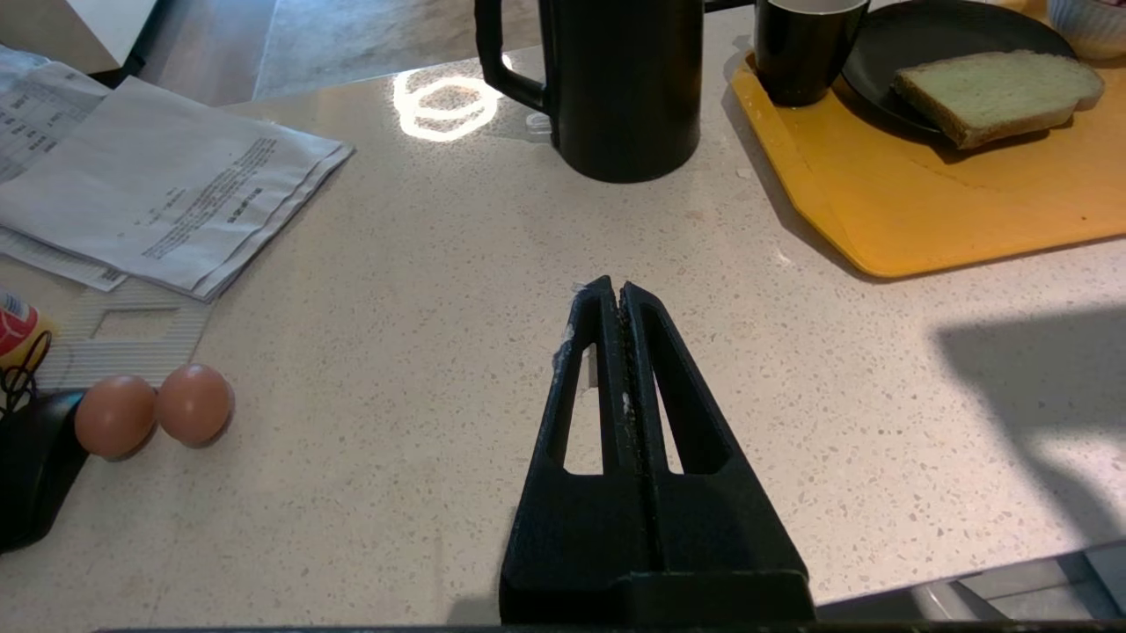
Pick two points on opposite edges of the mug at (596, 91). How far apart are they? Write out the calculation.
Actual size ≈ 17.6 cm
Opposite edges: (500, 91), (699, 91)
Size in the image = 699 − 500 = 199 px
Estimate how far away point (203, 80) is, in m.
2.284
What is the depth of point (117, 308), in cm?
52.3
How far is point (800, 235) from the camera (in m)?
0.463
